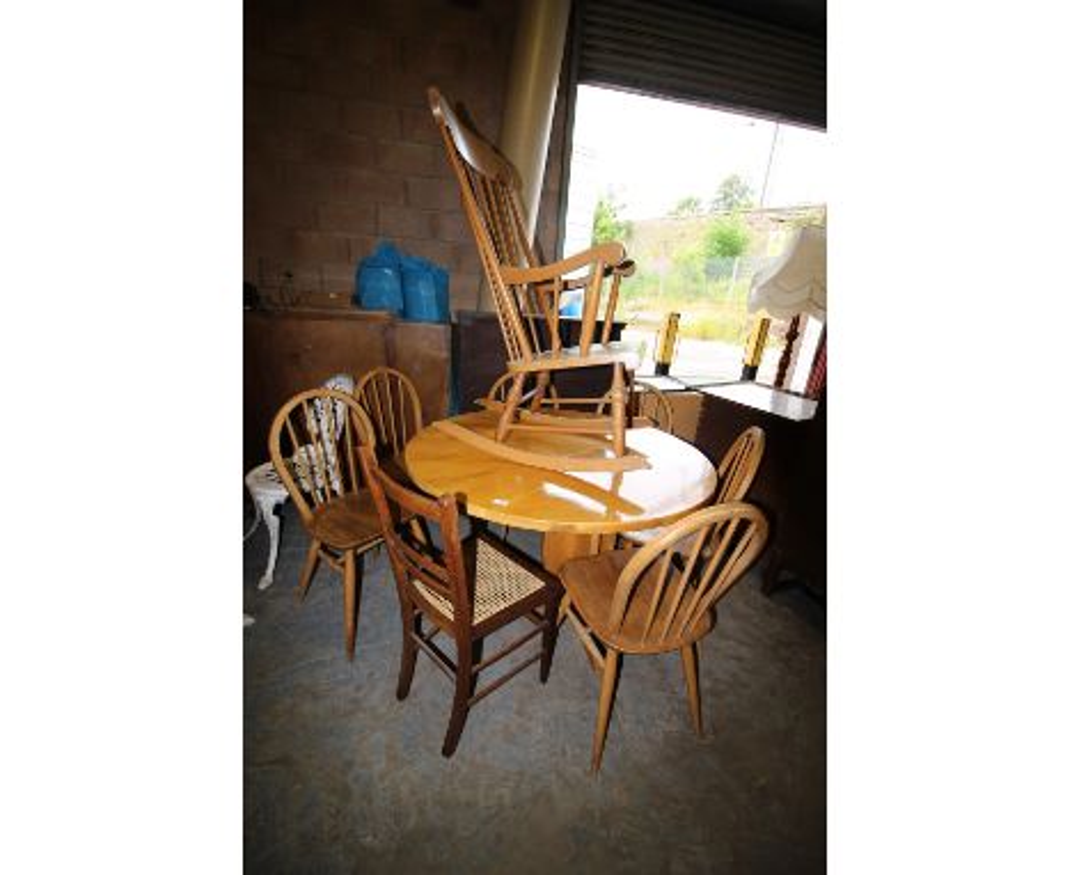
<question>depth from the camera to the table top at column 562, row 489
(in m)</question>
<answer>The table top at column 562, row 489 sits about 1.785m away.</answer>
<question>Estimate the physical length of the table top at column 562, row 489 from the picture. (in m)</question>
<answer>Around 1.020m, longest side.</answer>
